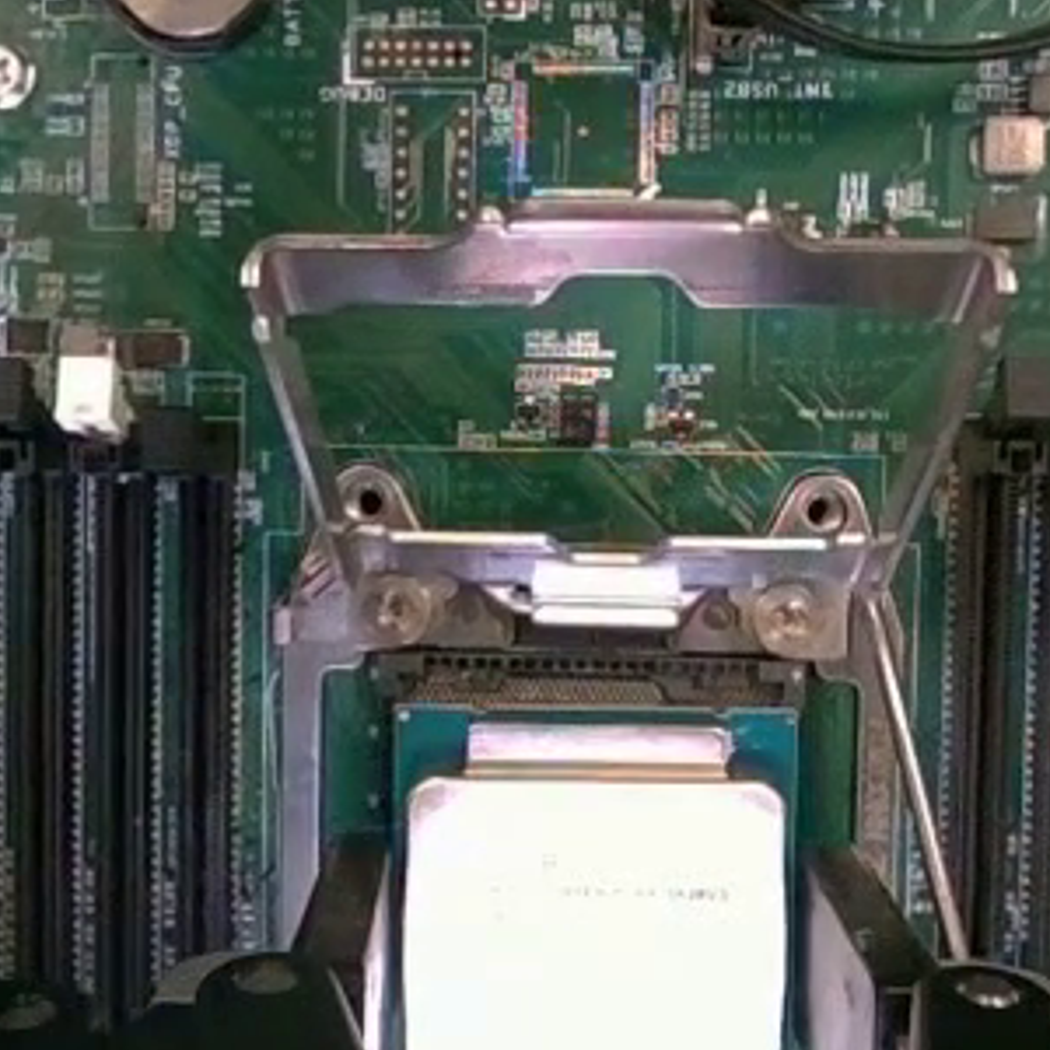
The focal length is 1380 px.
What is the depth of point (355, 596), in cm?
16.7
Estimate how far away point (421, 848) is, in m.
0.138
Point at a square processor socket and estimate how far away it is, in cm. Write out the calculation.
Location: (593, 922)
Endpoints: (404, 961), (785, 969)
Apparent span = √((785 - 404)² + (969 - 961)²) = 381 px
Real span ≈ 3.8 cm
Distance from the camera = focal length × real span / apparent span = 1380 × 3.8 / 381 = 13.8 cm
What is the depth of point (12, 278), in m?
0.174
